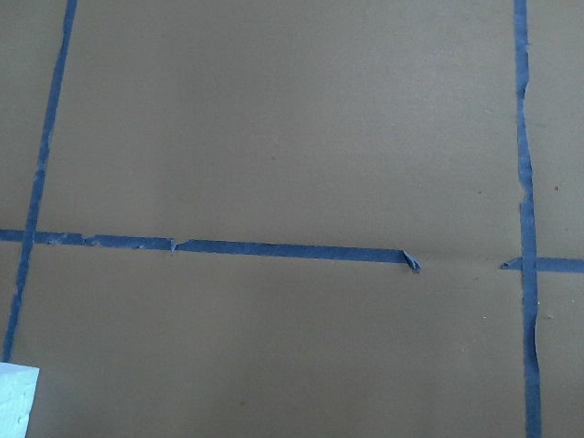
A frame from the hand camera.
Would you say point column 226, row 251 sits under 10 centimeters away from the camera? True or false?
False.
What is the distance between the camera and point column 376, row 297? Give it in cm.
31.8
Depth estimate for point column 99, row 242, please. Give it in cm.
35.2
